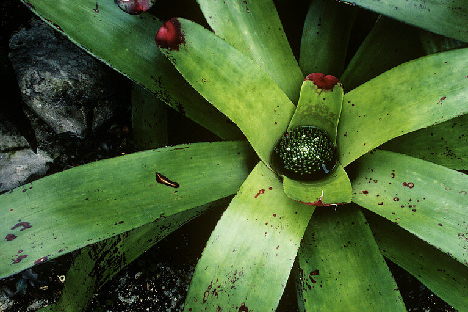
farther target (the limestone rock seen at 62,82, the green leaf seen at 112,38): the limestone rock
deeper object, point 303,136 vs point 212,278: point 303,136
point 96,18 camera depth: 19.5 in
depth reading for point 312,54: 22.6 in
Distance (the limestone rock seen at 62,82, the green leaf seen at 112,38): 7.3 in
